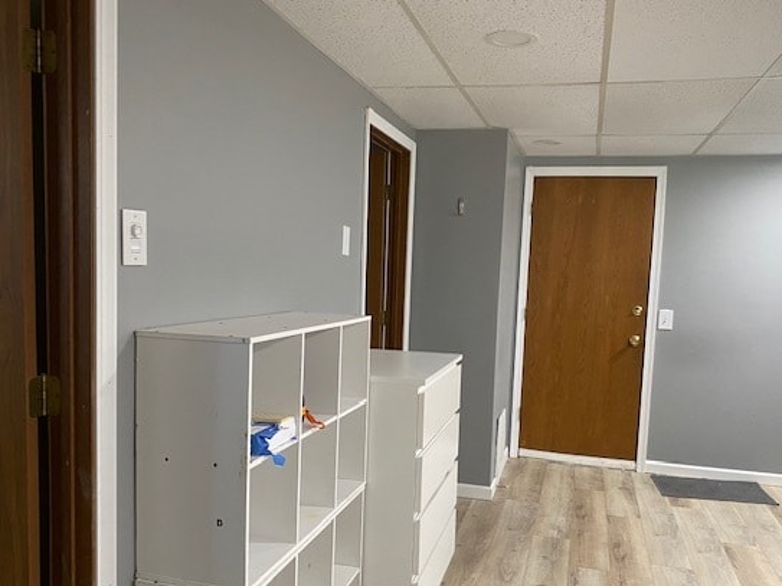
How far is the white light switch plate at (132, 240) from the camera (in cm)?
154.9
